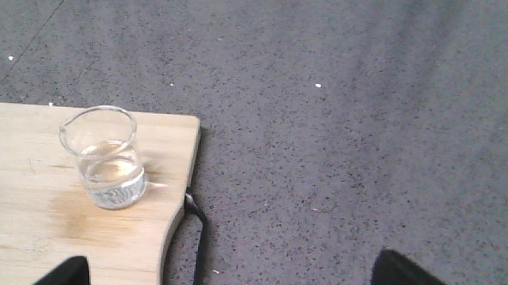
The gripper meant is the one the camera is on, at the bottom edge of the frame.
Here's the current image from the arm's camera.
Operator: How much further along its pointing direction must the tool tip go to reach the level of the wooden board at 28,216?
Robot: 17.5 centimetres
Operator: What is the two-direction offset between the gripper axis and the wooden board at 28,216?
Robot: 14.7 centimetres to the left, 6.8 centimetres down
